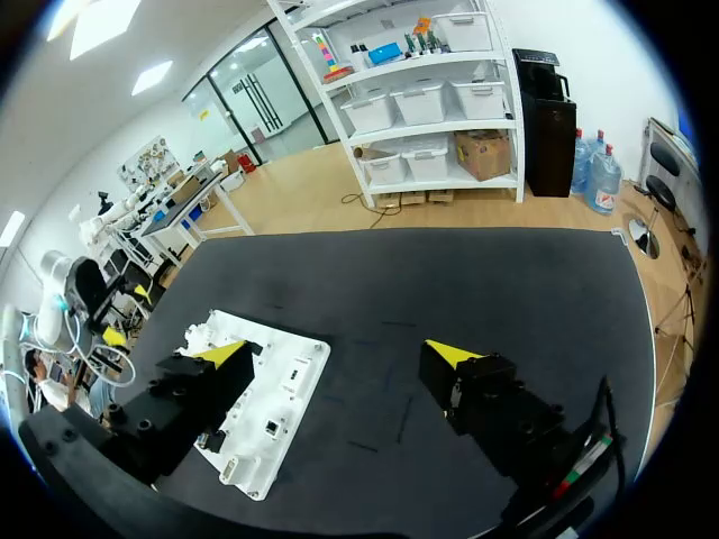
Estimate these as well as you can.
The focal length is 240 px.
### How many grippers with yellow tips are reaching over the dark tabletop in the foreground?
Two.

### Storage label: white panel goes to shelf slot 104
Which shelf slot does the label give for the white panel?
Slot 104.

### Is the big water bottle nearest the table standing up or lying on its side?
It is standing upright on the floor.

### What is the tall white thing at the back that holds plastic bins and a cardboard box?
It is a metal shelving unit.

### Camera-to-pixel (483,172) range? Tell me briefly.
Looking through the camera, pixel (483,172) is about 1107mm away.

